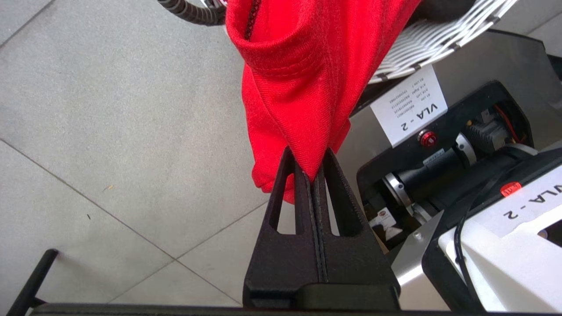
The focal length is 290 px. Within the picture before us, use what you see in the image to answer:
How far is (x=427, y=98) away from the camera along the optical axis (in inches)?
16.34

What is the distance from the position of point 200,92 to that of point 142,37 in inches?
5.66

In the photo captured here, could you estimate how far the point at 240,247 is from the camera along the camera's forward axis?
871mm

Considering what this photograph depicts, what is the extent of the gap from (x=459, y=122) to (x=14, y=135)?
0.842m

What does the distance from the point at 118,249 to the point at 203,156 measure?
38.4 centimetres

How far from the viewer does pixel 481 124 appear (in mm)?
577

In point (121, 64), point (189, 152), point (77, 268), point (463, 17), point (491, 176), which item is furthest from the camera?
point (77, 268)

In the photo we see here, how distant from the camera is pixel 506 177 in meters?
0.333

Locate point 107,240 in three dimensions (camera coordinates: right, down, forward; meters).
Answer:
(-0.460, 0.212, 0.764)

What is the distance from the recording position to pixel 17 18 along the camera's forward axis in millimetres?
484

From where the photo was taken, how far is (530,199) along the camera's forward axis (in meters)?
0.287

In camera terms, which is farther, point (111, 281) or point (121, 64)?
point (111, 281)

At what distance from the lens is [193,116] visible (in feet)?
2.056

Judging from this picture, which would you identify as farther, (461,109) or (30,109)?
(30,109)

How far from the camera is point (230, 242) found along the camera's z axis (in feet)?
2.796

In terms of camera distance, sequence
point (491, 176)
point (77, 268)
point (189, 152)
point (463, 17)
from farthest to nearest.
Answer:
1. point (77, 268)
2. point (189, 152)
3. point (491, 176)
4. point (463, 17)

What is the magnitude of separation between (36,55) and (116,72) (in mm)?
132

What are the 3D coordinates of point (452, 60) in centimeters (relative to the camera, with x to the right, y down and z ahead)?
(24.4, -14.2, 39.3)

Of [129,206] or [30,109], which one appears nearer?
[30,109]

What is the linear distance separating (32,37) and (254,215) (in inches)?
23.96

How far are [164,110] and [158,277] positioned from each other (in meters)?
0.553

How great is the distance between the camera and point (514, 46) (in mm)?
405

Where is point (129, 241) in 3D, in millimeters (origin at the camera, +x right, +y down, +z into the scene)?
(-409, 220, 780)
